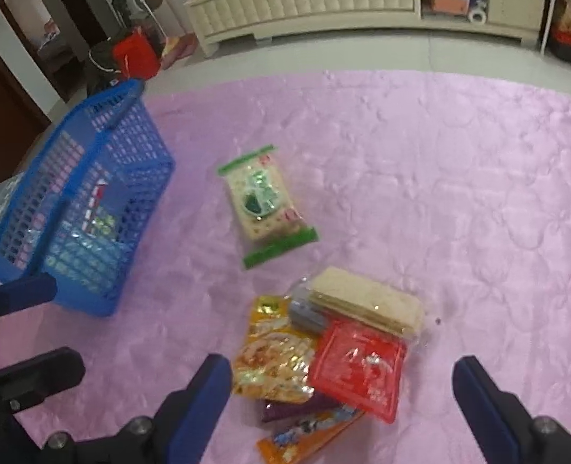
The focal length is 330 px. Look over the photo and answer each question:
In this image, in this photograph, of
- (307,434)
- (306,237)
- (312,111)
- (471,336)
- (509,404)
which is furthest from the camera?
(312,111)

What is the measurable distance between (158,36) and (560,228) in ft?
7.470

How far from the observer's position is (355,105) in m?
0.365

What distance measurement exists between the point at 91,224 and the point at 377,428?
29.8 cm

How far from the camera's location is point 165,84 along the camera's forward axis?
161.1cm

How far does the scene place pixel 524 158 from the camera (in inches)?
10.33

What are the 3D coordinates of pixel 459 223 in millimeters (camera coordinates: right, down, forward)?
(148, -11, 249)

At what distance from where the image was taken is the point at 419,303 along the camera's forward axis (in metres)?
0.210

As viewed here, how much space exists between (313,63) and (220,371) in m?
1.395

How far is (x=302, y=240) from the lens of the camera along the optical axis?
27.9 centimetres

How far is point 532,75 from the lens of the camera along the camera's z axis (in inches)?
36.53

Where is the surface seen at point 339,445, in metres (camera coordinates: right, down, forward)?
(0.033, 0.148, 0.188)

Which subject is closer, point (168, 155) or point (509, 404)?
point (509, 404)

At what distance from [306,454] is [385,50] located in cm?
143.5

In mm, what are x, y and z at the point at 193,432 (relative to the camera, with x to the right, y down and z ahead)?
(-29, 55, 77)

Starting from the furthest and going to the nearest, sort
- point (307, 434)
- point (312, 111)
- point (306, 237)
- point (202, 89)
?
point (202, 89)
point (312, 111)
point (306, 237)
point (307, 434)

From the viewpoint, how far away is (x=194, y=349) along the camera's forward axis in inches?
10.27

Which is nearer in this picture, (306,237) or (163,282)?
(306,237)

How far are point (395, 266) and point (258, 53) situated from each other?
5.068 ft

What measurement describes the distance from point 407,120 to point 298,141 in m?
0.125

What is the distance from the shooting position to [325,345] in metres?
0.182

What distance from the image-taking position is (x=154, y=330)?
0.284 meters

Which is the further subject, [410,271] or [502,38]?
[502,38]
